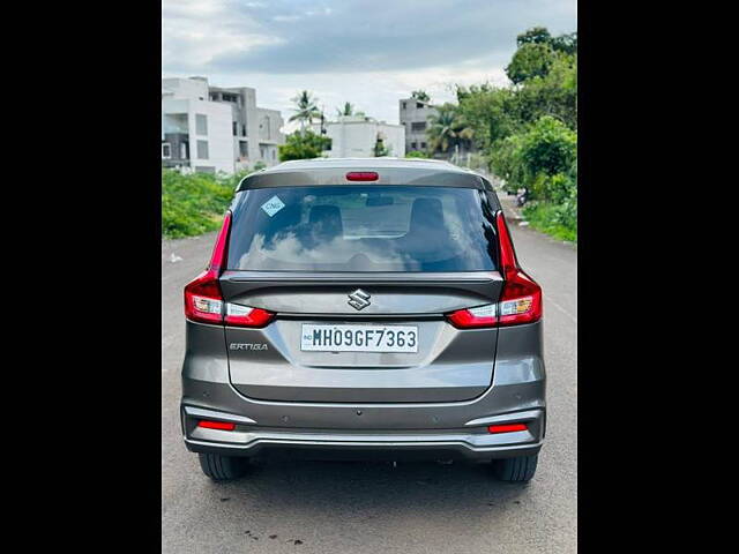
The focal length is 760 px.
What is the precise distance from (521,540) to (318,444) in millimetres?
1131

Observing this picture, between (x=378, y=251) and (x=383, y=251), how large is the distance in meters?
0.03

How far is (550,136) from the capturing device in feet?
83.1

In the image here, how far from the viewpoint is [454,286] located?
364cm

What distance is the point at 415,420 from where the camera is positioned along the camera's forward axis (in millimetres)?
3584

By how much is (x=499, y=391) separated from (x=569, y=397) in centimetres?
280

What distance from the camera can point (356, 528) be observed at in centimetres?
393

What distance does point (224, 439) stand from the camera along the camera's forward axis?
3754 millimetres

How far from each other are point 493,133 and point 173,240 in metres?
19.2

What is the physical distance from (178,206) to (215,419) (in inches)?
889

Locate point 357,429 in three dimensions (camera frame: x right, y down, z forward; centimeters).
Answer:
(-6, 72, 360)

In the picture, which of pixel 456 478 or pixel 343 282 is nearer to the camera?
pixel 343 282

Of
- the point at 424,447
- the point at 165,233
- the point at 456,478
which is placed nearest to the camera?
the point at 424,447

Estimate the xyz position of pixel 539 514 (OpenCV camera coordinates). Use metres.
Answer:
(0.91, 1.27, 4.05)

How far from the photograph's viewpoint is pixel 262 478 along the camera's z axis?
459cm

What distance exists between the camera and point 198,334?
3826mm

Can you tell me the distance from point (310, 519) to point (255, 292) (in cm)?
128

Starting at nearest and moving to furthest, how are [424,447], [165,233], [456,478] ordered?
[424,447], [456,478], [165,233]

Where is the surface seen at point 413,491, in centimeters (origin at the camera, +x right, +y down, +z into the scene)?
(26, 124, 439)

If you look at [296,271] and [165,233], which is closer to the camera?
[296,271]

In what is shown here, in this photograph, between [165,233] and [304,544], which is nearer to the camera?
[304,544]

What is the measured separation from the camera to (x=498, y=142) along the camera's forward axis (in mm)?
34312

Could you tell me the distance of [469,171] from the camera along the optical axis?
4.18 metres
